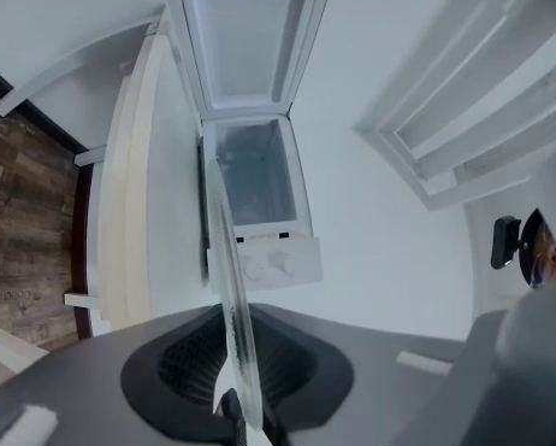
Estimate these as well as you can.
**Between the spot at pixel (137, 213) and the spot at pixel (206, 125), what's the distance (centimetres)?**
37.1 cm

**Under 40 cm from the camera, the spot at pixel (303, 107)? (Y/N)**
N

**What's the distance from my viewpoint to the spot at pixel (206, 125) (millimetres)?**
400 mm

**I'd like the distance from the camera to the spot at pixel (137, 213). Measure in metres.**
0.125 m

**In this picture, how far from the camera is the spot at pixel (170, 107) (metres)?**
0.204 m

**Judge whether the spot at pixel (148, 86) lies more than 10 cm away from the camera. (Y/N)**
Y

